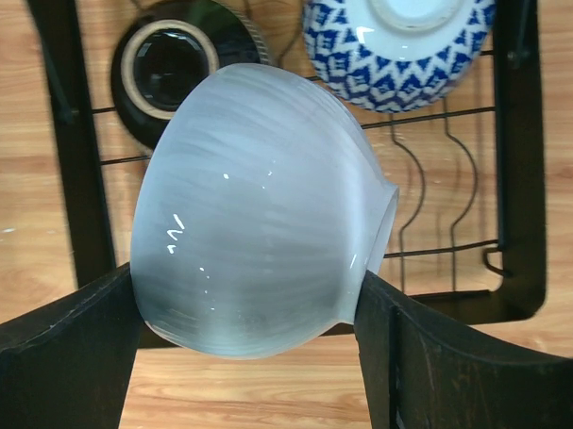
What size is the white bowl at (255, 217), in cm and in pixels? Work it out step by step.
Real span ~ 9.2 cm
Opposite edges: (223, 356), (304, 78)
Apparent span = sqrt((304 - 223)**2 + (356 - 78)**2) = 290 px
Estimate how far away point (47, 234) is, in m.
0.334
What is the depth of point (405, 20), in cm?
21.2
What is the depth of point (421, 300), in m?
0.309
